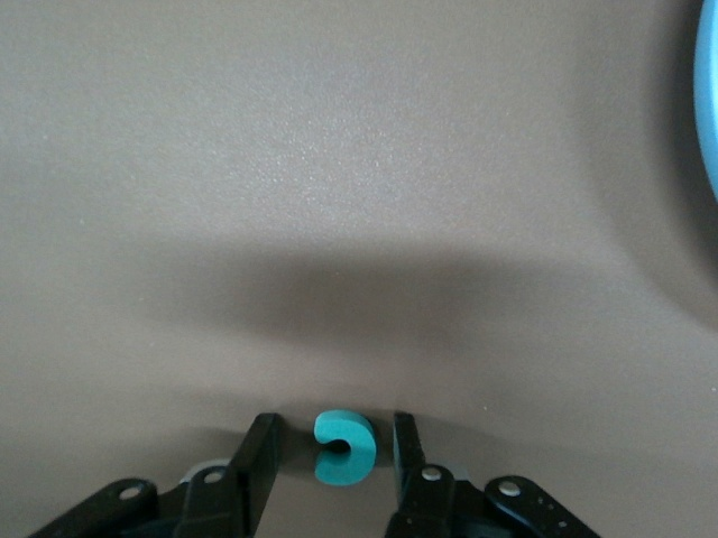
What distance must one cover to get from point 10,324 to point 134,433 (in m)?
0.057

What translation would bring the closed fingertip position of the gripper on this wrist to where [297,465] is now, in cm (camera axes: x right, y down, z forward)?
(-1.3, 0.8, -0.6)

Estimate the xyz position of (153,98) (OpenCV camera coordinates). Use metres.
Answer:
(-0.069, -0.058, 0.142)

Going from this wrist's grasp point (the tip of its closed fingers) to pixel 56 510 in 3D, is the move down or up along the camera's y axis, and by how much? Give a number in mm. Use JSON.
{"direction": "down", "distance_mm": 25}

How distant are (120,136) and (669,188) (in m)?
0.187

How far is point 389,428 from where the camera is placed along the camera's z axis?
0.157m

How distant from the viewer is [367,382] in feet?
0.507

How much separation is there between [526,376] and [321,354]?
7.4 cm

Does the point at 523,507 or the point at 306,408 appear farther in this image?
the point at 306,408

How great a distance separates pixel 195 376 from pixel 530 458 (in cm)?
12.5

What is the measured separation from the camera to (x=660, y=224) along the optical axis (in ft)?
0.489

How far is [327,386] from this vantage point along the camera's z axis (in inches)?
6.08

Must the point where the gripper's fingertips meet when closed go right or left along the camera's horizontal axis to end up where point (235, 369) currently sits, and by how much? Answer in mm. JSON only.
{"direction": "left", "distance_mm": 35}

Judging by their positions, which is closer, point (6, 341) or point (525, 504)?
point (525, 504)

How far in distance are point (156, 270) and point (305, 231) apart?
0.053 meters

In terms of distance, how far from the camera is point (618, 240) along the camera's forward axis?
0.150 metres

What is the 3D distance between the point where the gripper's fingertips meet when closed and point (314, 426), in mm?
13

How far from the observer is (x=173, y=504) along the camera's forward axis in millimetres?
110

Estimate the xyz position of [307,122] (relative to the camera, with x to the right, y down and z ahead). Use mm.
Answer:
(-18, -50, 144)

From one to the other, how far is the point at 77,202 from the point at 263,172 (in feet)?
0.210

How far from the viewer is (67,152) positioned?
0.473 ft

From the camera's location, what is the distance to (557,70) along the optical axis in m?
0.143

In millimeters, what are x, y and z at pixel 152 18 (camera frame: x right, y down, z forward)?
(-68, -83, 140)

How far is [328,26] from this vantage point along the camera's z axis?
14.1 cm
